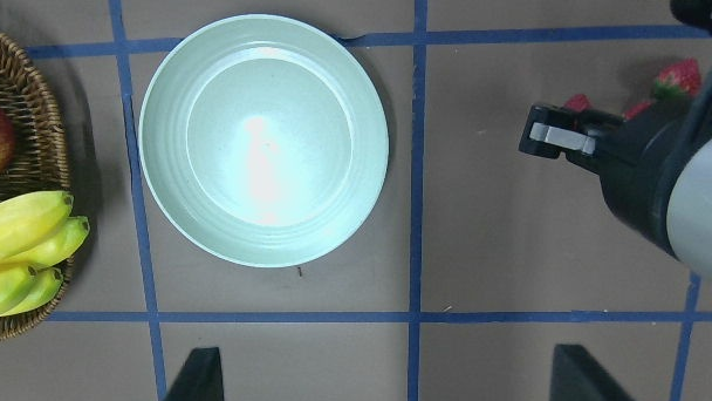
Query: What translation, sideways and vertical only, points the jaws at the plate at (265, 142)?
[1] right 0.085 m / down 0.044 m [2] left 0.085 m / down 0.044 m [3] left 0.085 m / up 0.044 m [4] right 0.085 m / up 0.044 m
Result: [3] left 0.085 m / up 0.044 m
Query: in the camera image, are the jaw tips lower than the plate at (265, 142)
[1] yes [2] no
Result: [1] yes
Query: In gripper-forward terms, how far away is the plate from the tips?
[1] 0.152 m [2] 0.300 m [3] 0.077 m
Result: [2] 0.300 m
